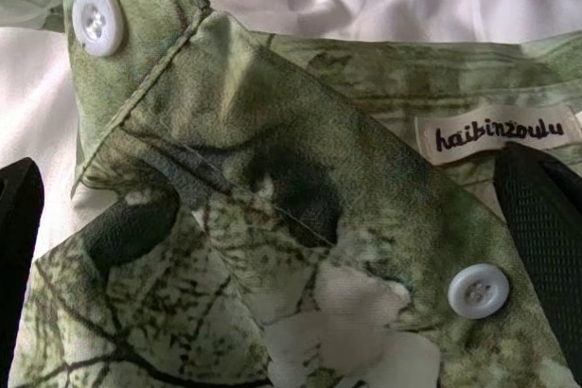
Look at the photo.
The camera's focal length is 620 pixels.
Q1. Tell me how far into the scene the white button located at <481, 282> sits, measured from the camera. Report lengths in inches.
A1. Roughly 4.9 in.

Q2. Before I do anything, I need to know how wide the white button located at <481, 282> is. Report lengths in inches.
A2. About 0.5 in.

